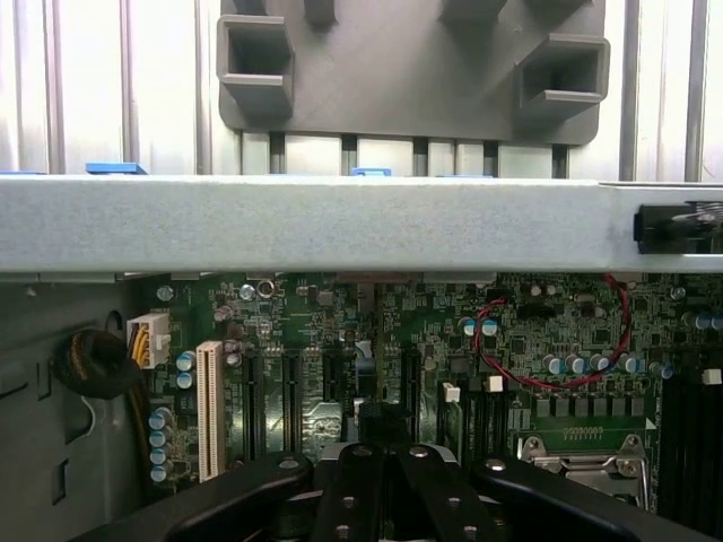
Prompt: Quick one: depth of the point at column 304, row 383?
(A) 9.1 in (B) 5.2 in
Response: A

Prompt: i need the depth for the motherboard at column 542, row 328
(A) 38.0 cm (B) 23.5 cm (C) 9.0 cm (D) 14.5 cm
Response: B

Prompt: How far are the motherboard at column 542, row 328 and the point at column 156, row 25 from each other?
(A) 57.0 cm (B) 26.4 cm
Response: B

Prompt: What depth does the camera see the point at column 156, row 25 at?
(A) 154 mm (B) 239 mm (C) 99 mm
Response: B

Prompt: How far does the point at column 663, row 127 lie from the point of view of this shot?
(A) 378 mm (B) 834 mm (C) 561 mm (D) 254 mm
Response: D

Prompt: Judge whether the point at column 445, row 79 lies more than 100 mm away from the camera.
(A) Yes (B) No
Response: A

